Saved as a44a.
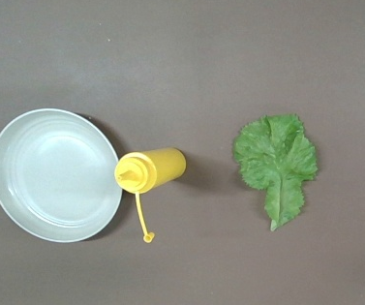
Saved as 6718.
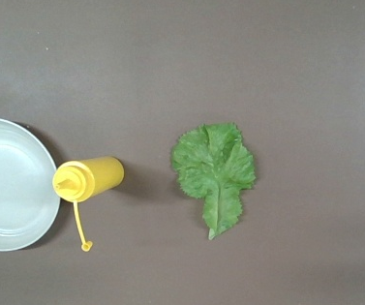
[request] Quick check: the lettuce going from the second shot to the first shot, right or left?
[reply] right
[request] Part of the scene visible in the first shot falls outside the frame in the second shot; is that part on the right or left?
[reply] left
